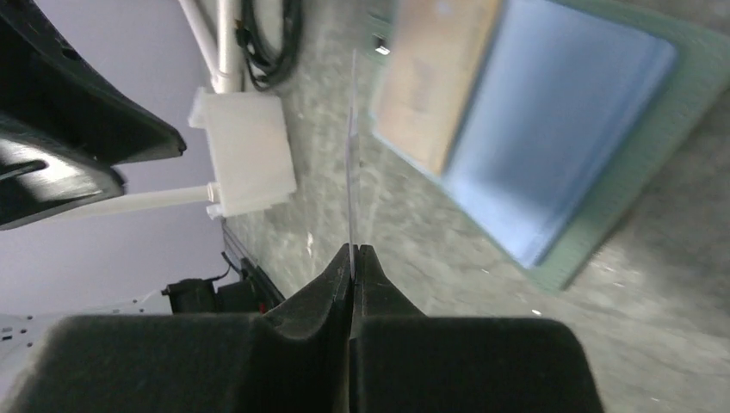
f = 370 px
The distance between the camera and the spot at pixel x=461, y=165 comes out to 7.1 inches.
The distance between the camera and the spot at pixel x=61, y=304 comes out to 28.9 inches.
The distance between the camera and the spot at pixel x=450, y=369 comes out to 1.2 inches.
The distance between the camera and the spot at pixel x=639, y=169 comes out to 4.7 inches.
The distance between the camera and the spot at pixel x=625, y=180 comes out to 4.9 inches.
